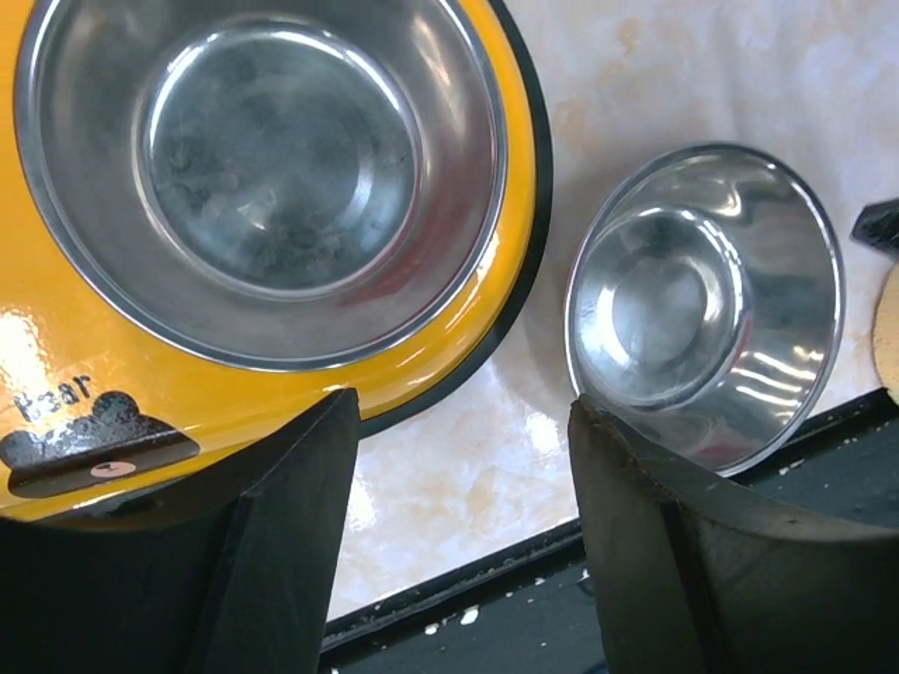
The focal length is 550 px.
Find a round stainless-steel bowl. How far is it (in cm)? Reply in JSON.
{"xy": [270, 176], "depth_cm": 20.3}
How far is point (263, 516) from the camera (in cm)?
8.2
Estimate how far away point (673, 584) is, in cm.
7.4
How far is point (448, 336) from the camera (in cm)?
20.8
